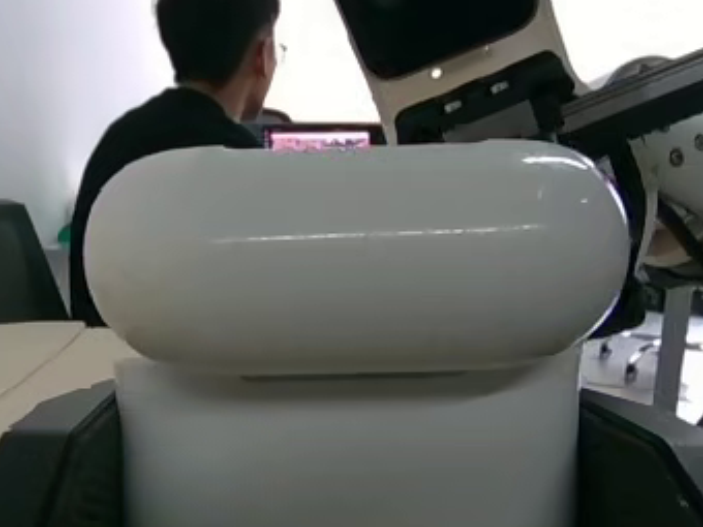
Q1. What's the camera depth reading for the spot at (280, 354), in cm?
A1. 8.2 cm

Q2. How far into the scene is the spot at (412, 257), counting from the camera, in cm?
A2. 7.9 cm

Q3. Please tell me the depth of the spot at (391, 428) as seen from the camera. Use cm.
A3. 8.6 cm

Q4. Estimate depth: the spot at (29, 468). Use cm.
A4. 7.2 cm

